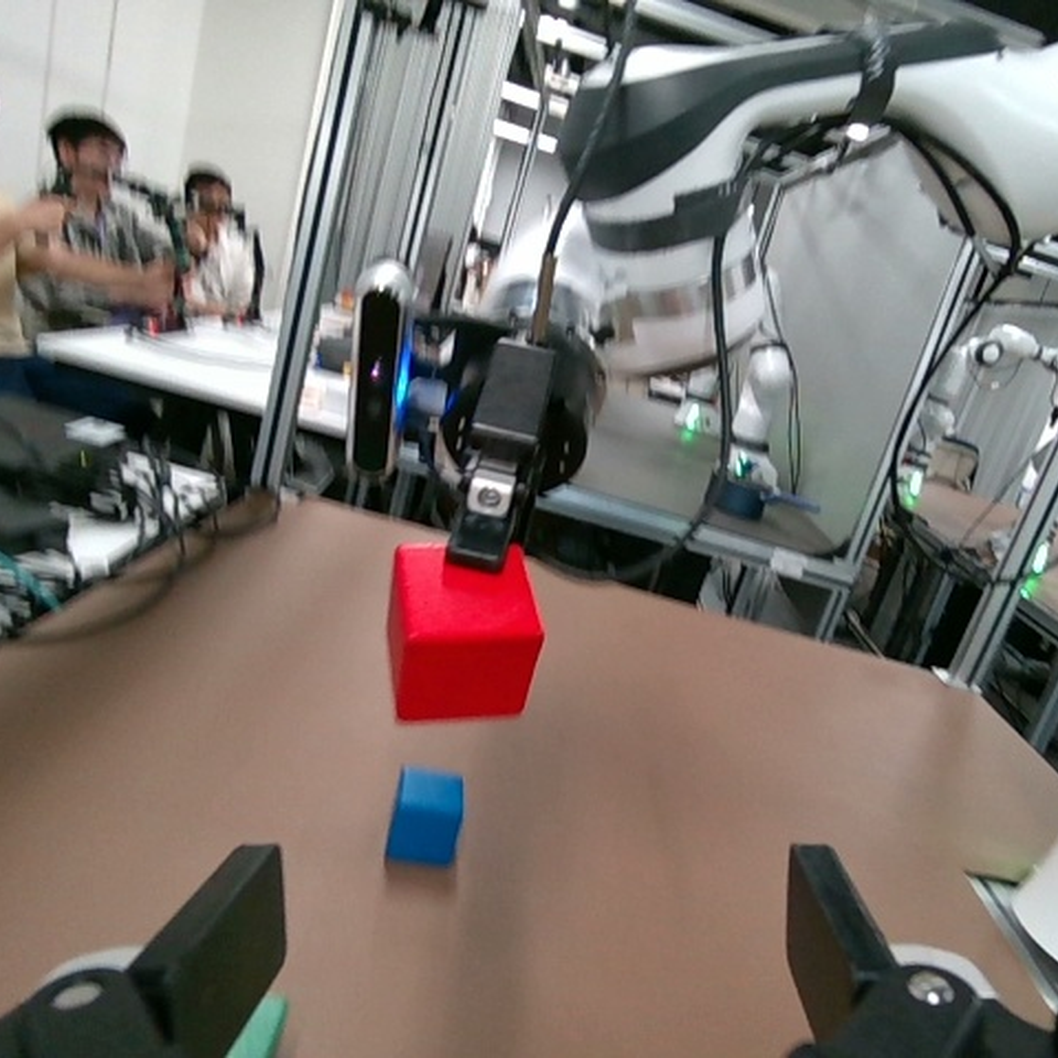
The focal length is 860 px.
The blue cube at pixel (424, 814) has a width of 0.051 m.
